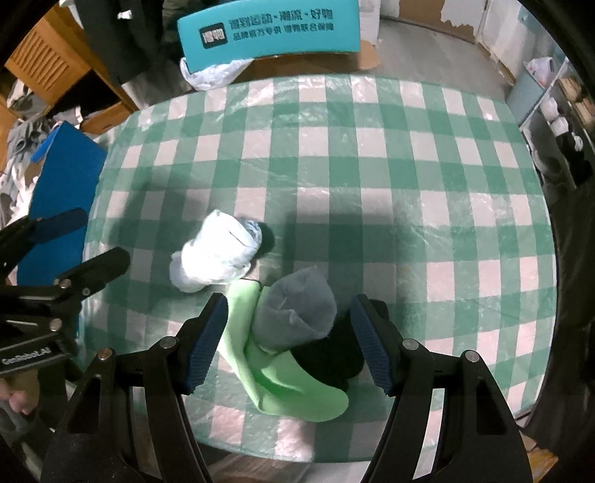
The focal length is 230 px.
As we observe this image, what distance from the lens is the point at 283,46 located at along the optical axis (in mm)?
314

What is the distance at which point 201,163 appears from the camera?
0.763ft

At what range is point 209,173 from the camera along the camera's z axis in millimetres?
229

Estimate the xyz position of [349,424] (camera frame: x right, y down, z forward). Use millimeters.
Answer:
(52, 157, 143)

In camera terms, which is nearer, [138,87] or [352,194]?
[352,194]

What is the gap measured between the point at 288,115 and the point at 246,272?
0.560 ft

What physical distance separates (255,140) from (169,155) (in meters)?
0.110

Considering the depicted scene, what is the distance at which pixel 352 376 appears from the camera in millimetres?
155

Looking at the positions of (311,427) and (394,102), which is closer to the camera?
(311,427)

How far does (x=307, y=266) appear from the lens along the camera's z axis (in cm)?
19.6

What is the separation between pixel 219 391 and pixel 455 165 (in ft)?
1.056

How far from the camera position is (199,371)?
7.2cm

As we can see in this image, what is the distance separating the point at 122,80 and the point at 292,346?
0.689 metres

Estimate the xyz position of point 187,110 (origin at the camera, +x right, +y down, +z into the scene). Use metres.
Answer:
(-0.130, -0.168, 0.242)

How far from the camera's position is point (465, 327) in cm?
15.2

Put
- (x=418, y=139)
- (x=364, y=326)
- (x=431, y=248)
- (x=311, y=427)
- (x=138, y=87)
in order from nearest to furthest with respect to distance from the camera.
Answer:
(x=364, y=326)
(x=311, y=427)
(x=431, y=248)
(x=418, y=139)
(x=138, y=87)

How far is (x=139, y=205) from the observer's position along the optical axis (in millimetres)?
229
